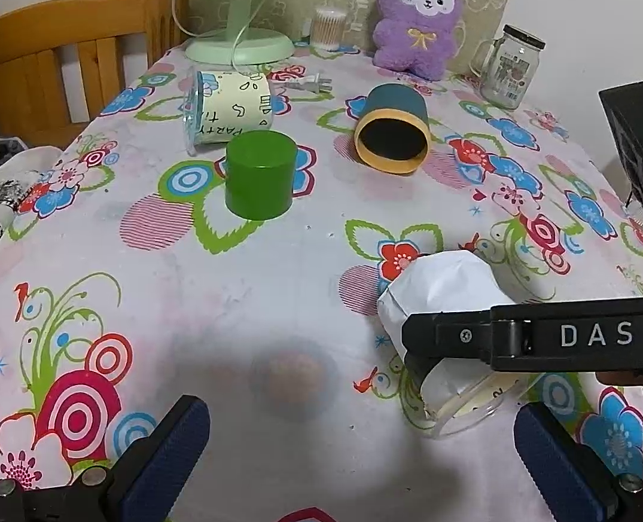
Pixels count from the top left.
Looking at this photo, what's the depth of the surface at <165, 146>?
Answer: Depth: 31 centimetres.
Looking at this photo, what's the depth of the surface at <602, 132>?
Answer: Depth: 67 centimetres.
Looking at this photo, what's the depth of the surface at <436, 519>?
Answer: Depth: 14 centimetres.
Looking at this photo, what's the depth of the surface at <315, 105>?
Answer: Depth: 40 centimetres.
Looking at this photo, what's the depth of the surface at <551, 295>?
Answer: Depth: 25 centimetres.
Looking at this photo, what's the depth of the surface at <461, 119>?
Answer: Depth: 45 centimetres.
